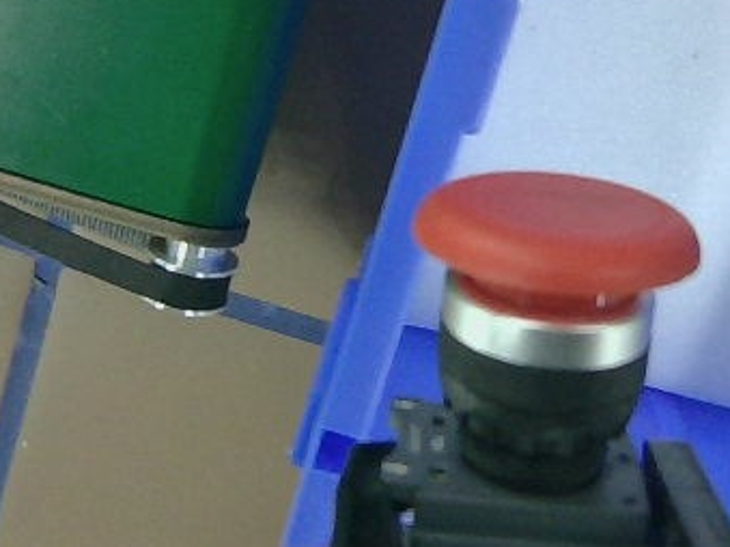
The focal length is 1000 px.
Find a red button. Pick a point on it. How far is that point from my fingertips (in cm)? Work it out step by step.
Where the fingertips would meet: pixel (519, 500), depth ~ 16.0 cm
Red button: pixel (554, 235), depth ~ 13.6 cm
Forward = object depth - fingertip depth = 13.6 - 16.0 = -2.4 cm
Right of the fingertips ~ 0.3 cm
Down from the fingertips ~ -4.5 cm
Total distance = sqrt(forward**2 + right**2 + down**2) = sqrt((-2.4)**2 + 0.3**2 + (-4.5)**2) = 5.1 cm
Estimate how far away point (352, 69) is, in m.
0.348
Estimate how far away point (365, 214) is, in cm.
36.1
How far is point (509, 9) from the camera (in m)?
0.206
